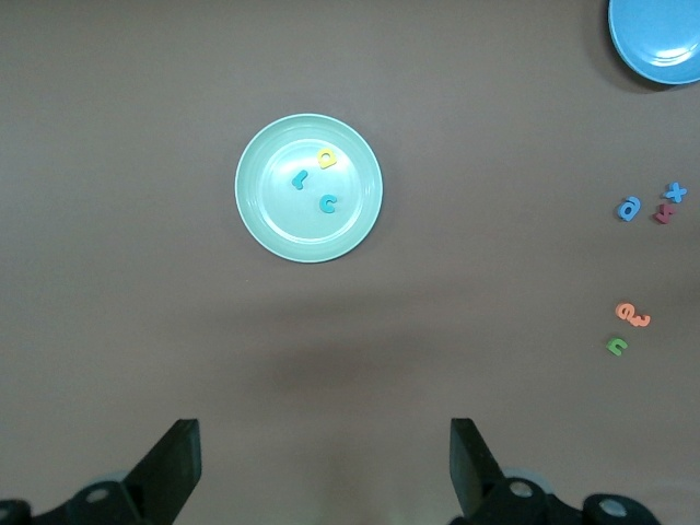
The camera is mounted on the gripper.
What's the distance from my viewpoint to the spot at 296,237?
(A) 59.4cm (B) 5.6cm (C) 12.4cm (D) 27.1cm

A

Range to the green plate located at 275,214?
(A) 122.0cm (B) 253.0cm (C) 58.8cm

C

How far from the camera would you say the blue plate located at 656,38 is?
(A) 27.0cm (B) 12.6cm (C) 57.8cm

C

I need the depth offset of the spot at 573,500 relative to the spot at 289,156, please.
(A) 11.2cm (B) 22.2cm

A

